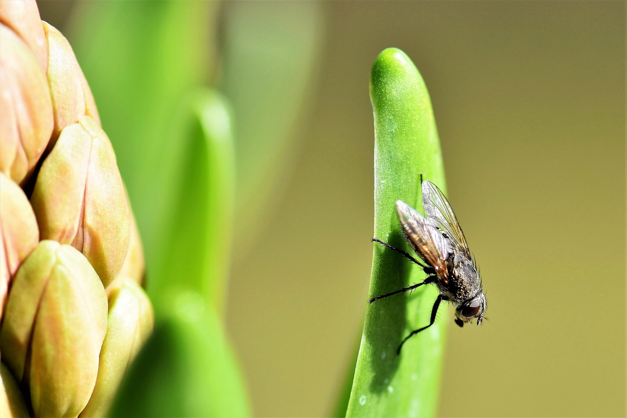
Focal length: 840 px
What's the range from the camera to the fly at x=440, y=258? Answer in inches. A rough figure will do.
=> 2
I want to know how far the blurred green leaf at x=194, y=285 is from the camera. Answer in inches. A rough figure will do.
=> 2
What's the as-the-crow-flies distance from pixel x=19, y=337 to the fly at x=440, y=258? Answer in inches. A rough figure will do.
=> 1
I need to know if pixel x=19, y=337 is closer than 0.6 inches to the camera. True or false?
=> False
